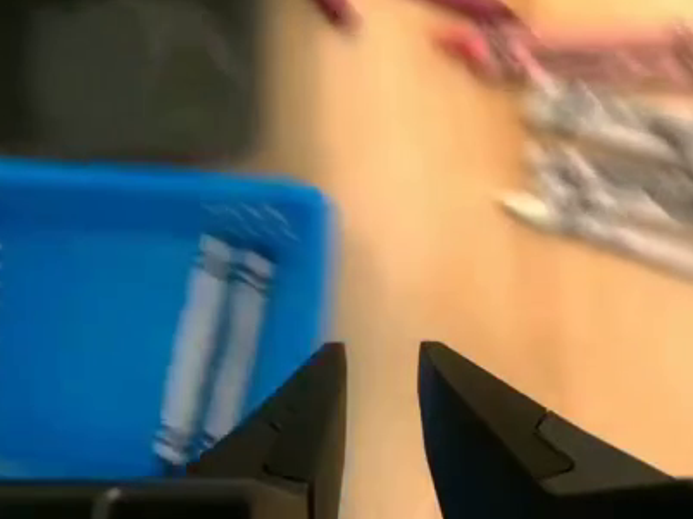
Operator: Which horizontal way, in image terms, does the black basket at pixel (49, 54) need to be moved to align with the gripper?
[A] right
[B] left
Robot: A
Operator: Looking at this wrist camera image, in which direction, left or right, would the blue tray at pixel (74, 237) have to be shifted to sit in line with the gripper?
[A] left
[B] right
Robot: B
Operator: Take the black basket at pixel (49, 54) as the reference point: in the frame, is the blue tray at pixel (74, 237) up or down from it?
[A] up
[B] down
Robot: B
